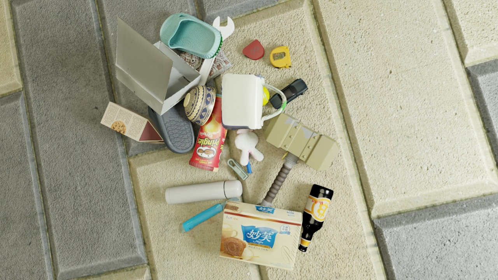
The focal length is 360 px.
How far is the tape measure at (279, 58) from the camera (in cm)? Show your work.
Opposite edges: (280, 46), (280, 68)
Real size across the line of sight ≈ 6.4 cm
Size in pixels = 68 − 46 = 22 px
Distance from the camera = focal length × real size ÷ size in pixels = 360 × 6.4 ÷ 22 = 104.7 cm
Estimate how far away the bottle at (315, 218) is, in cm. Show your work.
Opposite edges: (324, 187), (301, 251)
Real size across the line of sight ≈ 18.4 cm
Size in pixels = √((324 − 301)² + (251 − 187)²) = 68 px
Distance from the camera = focal length × real size ÷ size in pixels = 360 × 18.4 ÷ 68 = 97.4 cm
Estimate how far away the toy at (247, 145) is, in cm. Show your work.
Opposite edges: (237, 130), (247, 164)
Real size across the line of sight ≈ 10.1 cm
Size in pixels = √((247 − 237)² + (164 − 130)²) = 35 px
Distance from the camera = focal length × real size ÷ size in pixels = 360 × 10.1 ÷ 35 = 103.9 cm
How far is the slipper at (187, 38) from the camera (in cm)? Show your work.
Opposite edges: (161, 26), (221, 45)
Real size across the line of sight ≈ 18.2 cm
Size in pixels = √((221 − 161)² + (45 − 26)²) = 63 px
Distance from the camera = focal length × real size ÷ size in pixels = 360 × 18.2 ÷ 63 = 104.0 cm
